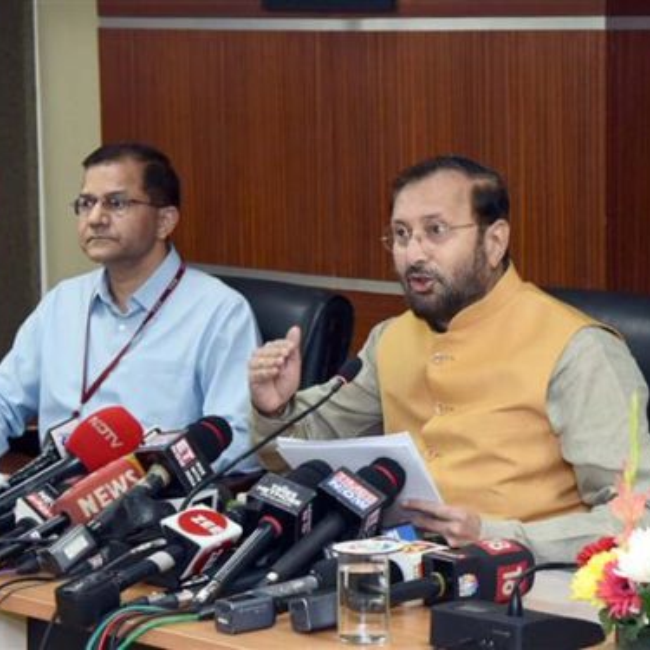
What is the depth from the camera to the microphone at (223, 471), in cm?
348.2
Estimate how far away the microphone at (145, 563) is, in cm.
308.0
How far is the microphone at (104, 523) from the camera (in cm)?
332.8
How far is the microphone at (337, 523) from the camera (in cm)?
312.7
